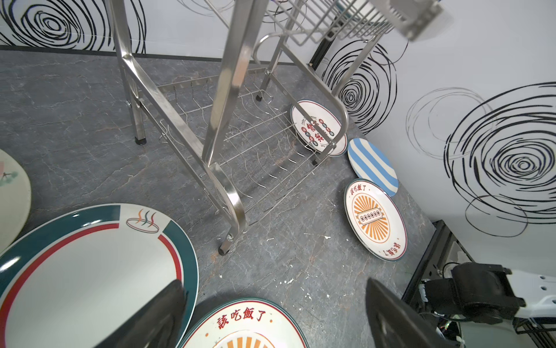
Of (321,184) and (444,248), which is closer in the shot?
(321,184)

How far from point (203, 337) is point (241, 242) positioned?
0.415ft

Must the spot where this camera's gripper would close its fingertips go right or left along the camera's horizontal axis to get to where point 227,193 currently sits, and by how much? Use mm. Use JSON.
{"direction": "left", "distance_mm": 50}

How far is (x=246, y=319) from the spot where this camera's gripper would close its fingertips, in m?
0.230

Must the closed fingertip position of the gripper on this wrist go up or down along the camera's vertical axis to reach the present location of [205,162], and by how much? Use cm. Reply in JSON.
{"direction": "up", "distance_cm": 6.4}

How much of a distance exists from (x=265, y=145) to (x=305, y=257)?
0.812 ft

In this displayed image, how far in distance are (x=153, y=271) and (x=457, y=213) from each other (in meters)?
0.820

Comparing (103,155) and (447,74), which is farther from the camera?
(447,74)

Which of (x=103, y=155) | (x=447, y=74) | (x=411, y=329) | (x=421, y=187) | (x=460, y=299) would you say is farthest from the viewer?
(x=421, y=187)

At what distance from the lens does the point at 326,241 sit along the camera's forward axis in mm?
410

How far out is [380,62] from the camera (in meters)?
0.667

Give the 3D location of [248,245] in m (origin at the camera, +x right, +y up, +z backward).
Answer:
(-0.047, -0.112, -0.335)

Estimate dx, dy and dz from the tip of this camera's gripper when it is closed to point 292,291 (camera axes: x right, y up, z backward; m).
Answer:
(0.028, -0.132, -0.235)

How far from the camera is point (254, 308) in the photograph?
27.8cm

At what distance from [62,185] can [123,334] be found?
1.046 feet

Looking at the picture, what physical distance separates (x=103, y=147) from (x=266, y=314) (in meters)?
0.349

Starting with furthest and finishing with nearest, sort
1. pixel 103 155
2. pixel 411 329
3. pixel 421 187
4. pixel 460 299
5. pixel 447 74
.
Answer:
pixel 421 187, pixel 447 74, pixel 460 299, pixel 103 155, pixel 411 329

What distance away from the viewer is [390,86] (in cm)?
66.1

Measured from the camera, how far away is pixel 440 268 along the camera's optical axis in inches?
20.52

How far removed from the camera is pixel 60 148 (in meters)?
0.283

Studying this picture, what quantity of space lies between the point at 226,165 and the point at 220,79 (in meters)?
0.268

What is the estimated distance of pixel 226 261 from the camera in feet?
1.010

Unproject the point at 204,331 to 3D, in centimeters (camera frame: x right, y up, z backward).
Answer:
(-9.0, -18.2, -24.4)

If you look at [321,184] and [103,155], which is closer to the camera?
[103,155]

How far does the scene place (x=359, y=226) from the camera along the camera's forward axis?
468mm

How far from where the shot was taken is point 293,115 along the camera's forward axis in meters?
0.549

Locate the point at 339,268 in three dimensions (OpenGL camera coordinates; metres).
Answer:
(0.127, -0.174, -0.393)
